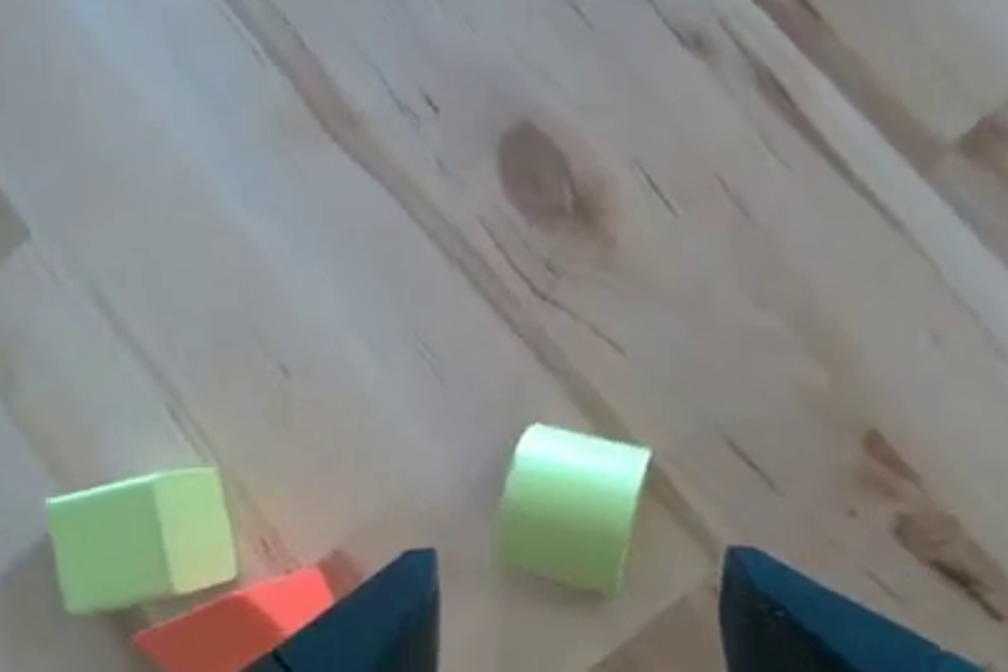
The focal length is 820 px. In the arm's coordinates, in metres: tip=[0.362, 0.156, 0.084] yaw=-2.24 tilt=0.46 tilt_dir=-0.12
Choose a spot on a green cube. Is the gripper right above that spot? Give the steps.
Green cube: pixel (142, 539)
Spot straight below the gripper: (650, 528)
Offset right in the picture ~ -0.112 m
Offset up in the picture ~ -0.002 m
Picture right, in the arm's axes = (cos(yaw), sin(yaw)) = (cos(-2.24), sin(-2.24)) = (-0.620, -0.784)
Picture up, in the arm's axes = (-sin(yaw), cos(yaw)) = (0.784, -0.620)
Move = offset right * picture right + offset up * picture up = -0.112 * (-0.620, -0.784) + (-0.002) * (0.784, -0.620) = (0.068, 0.089) m
Target = tip + move = (0.362, 0.156) + (0.068, 0.089) = (0.430, 0.245) m
Distance to move = sqrt(0.068**2 + 0.089**2) = 0.112 m
Lined up (within 0.02 m)? 0.112 >= 0.02, so no
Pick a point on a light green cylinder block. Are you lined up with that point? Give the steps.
Light green cylinder block: pixel (569, 506)
Spot straight below the gripper: (650, 528)
Offset right in the picture ~ -0.016 m
Offset up in the picture ~ 0.005 m
Picture right, in the arm's axes = (cos(yaw), sin(yaw)) = (cos(-2.24), sin(-2.24)) = (-0.620, -0.784)
Picture up, in the arm's axes = (-sin(yaw), cos(yaw)) = (0.784, -0.620)
Move = offset right * picture right + offset up * picture up = -0.016 * (-0.620, -0.784) + 0.005 * (0.784, -0.620) = (0.014, 0.009) m
Target = tip + move = (0.362, 0.156) + (0.014, 0.009) = (0.376, 0.165) m
Distance to move = sqrt(0.014**2 + 0.009**2) = 0.017 m
Lined up (within 0.02 m)? 0.017 < 0.02, so yes
